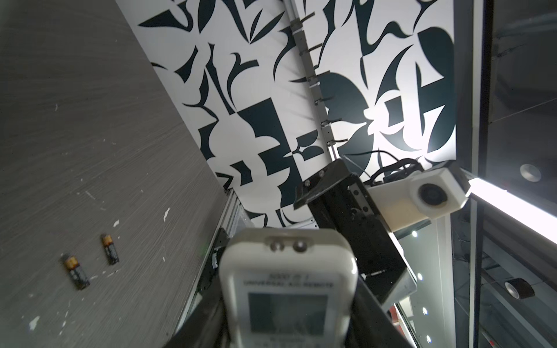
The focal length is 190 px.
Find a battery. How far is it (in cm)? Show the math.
Location: (107, 239)
Endpoints: (105, 234), (114, 263)
Apparent size = √((114 - 105)² + (263 - 234)²) = 30 px
Physical size ≈ 4.6 cm
Distance = focal length × physical size / apparent size = 190 × 4.6 / 30 = 29.1 cm
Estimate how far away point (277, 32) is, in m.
0.61
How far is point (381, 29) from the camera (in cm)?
62.3
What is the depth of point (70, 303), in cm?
24.5
